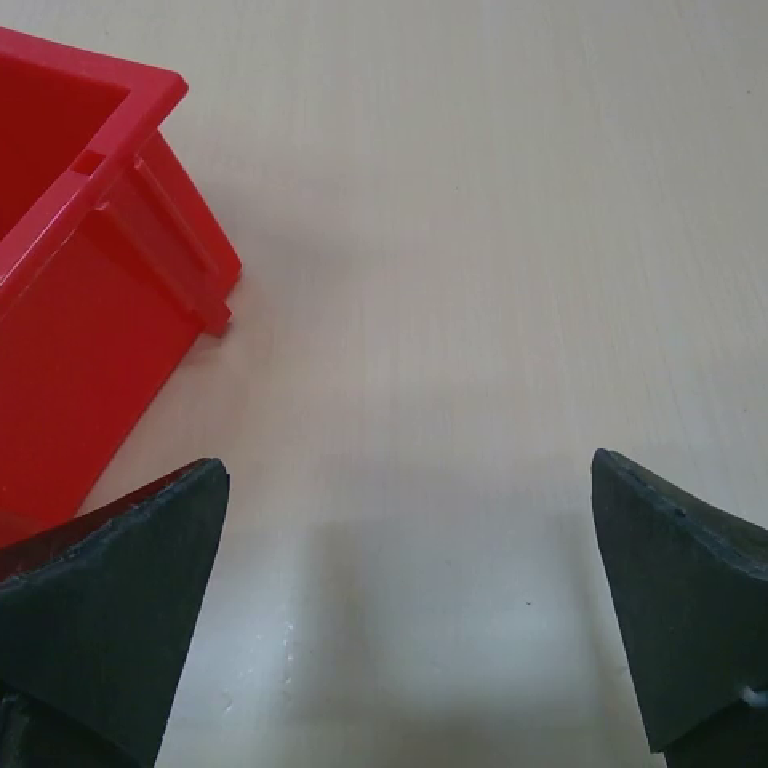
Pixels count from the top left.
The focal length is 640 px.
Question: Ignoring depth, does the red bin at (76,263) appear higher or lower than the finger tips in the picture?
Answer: higher

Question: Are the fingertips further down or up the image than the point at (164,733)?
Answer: up

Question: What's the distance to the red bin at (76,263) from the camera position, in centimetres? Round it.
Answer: 16 cm

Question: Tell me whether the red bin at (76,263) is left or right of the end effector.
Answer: left

